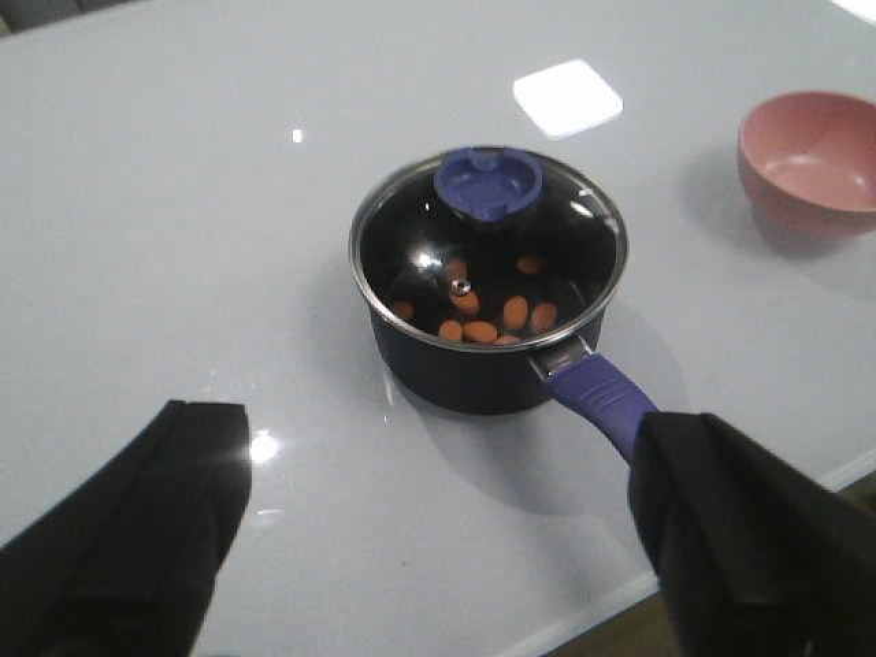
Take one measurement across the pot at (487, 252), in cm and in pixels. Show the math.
Real size ≈ 17.4 cm
Edge pixels: (476, 412), (548, 158)
Size in the image = √((548 − 476)² + (412 − 158)²) = 264 px
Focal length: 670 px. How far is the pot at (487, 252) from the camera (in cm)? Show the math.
Depth = focal length × real size ÷ size in the image = 670 × 17.4 ÷ 264 = 44.2 cm
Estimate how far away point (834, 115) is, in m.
0.53
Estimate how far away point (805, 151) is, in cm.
54.6
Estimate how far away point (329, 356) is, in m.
0.47
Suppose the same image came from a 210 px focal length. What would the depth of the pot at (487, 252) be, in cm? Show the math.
Depth = focal length × real size ÷ size in the image = 210 × 17.4 ÷ 264 = 13.8 cm
